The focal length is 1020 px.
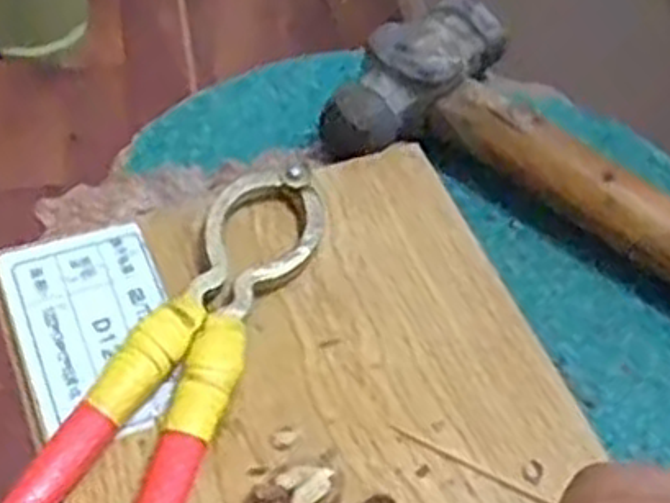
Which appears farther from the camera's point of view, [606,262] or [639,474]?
[606,262]

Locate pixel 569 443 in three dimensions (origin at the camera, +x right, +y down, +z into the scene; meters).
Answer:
(0.075, 0.062, 0.328)

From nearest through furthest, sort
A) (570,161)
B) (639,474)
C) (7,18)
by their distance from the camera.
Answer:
(639,474), (570,161), (7,18)

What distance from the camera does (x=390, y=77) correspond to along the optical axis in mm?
397

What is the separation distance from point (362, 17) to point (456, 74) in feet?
2.45

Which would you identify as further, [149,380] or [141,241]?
[141,241]

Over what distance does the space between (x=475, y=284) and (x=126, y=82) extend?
0.76m

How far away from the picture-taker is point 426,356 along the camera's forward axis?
34.3cm

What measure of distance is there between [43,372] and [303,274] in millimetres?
94

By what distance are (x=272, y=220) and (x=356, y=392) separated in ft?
0.24

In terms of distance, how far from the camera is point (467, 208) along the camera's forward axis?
40.4 cm

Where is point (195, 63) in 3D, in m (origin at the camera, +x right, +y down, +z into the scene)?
(-0.149, -0.201, 1.084)

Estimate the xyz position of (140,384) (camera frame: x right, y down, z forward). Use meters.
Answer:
(-0.060, 0.041, 0.309)

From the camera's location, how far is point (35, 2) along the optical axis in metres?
1.02

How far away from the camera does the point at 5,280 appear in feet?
1.12

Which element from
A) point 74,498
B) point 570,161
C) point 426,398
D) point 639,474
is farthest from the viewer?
point 570,161

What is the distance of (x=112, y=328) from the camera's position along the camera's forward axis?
0.33 metres

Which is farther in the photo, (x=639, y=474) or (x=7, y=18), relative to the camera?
(x=7, y=18)

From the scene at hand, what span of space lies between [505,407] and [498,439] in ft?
0.04

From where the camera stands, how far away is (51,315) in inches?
13.17

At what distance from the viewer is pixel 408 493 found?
313mm

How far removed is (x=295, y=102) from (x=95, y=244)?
116 millimetres

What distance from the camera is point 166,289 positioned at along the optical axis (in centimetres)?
34.7
